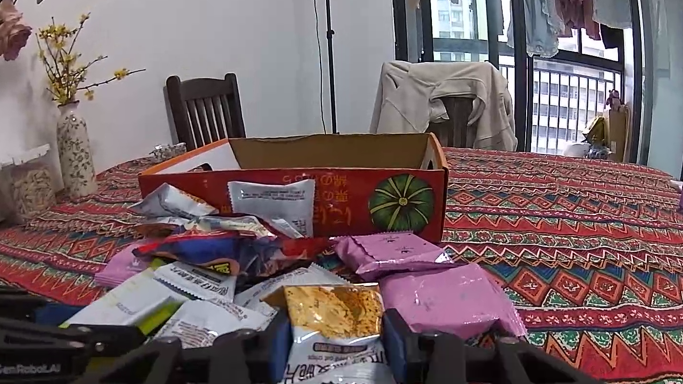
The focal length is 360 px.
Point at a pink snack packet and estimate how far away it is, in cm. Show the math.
Location: (384, 253)
Endpoints: (341, 260), (444, 250)
Apparent size = sqrt((444 - 341)**2 + (260 - 250)**2) = 103 px
Physical size ~ 7.7 cm
Distance = focal length * physical size / apparent size = 360 * 7.7 / 103 = 26.9 cm
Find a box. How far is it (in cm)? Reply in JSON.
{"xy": [376, 183], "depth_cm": 30.7}
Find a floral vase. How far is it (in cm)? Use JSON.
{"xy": [77, 166], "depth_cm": 55.4}
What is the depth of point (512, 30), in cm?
174.1
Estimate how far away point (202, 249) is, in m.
0.249
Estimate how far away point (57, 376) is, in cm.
11.1
